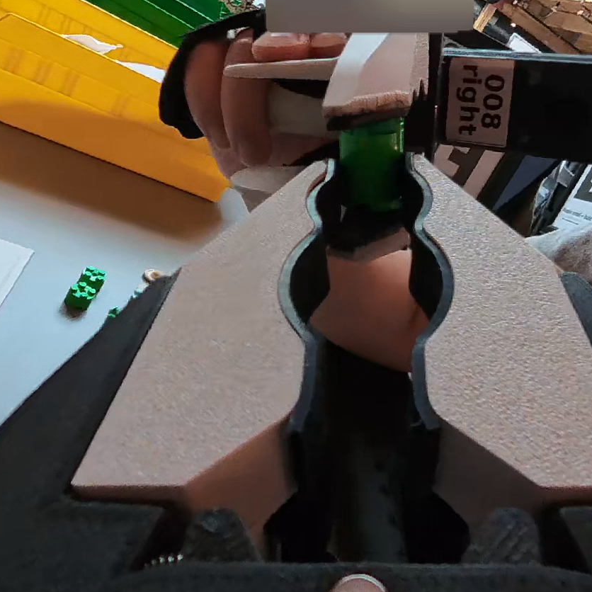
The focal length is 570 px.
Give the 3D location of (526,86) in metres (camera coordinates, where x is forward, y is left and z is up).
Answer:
(0.225, -0.102, 0.093)

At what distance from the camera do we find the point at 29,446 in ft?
0.254

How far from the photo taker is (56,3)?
2.177 ft

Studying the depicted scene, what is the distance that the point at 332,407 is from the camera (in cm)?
41.8

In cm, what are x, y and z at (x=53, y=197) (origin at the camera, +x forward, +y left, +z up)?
(49.9, 19.3, 9.0)

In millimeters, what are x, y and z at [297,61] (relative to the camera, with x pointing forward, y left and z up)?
(149, -2, 66)

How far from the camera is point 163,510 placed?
0.228 ft

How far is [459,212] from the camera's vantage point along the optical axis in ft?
0.344

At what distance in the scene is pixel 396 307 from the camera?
0.429 m

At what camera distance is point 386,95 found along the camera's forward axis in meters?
0.120

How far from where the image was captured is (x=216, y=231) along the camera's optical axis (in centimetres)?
60.4

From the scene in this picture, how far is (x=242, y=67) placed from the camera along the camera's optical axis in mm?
165
